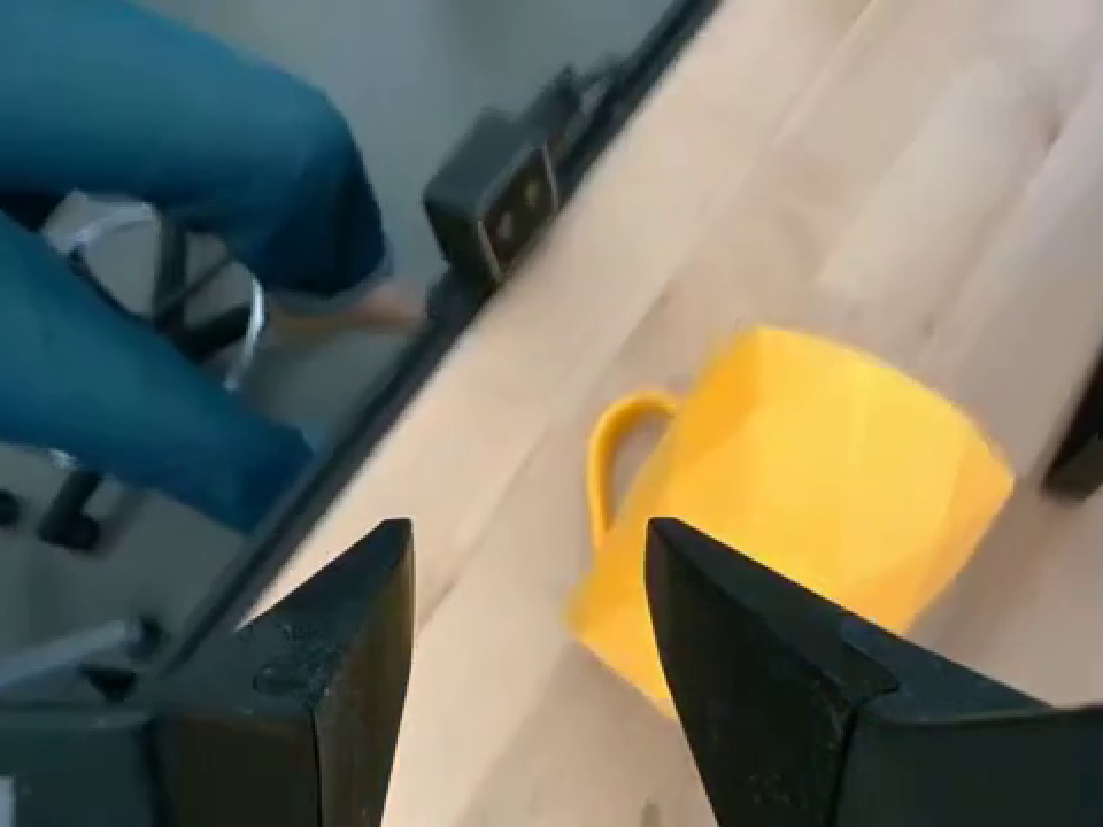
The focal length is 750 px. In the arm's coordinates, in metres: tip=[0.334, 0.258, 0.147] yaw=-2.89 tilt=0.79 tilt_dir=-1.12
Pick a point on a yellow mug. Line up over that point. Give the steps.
Yellow mug: at (796, 518)
Spot straight below the gripper: (588, 632)
Gap right in the picture ≈ 0.051 m
Gap up in the picture ≈ 0.022 m
Picture right, in the arm's axes = (cos(yaw), sin(yaw)) = (cos(-2.89), sin(-2.89)) = (-0.969, -0.249)
Picture up, in the arm's axes = (-sin(yaw), cos(yaw)) = (0.249, -0.969)
Move = gap right × picture right + gap up × picture up = 0.051 × (-0.969, -0.249) + 0.022 × (0.249, -0.969) = (-0.044, -0.034) m
New position = tip + move = (0.334, 0.258) + (-0.044, -0.034) = (0.290, 0.224) m
Distance to move = √((-0.044)² + (-0.034)²) = 0.056 m
Already lined up (within 0.02 m)? 0.056 ≥ 0.02, so no
